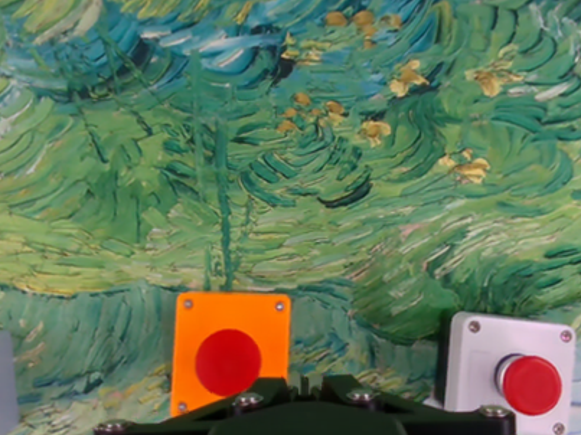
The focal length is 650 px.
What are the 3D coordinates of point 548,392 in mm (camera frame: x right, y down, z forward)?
(152, 103, 379)

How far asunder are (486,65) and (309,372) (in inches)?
10.47

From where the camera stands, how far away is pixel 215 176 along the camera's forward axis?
0.484 meters

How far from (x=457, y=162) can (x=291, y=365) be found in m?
0.195

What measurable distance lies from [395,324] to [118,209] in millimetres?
221

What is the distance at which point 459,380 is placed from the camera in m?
0.410

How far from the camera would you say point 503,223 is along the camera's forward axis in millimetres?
482

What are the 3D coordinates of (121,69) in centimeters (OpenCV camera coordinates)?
(-12.6, -11.0, 49.3)

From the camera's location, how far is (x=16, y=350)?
47.7 centimetres

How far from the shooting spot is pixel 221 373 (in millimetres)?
392

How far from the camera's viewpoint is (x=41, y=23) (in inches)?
19.46

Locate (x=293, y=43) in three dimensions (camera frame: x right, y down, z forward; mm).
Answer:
(2, -131, 493)

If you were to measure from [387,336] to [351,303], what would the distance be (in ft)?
0.118

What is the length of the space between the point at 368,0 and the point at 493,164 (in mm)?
157

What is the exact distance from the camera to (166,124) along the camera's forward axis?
489 mm

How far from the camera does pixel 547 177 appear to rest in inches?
19.06

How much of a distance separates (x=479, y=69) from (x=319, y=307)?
0.216 meters

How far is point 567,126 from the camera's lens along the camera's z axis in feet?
1.596
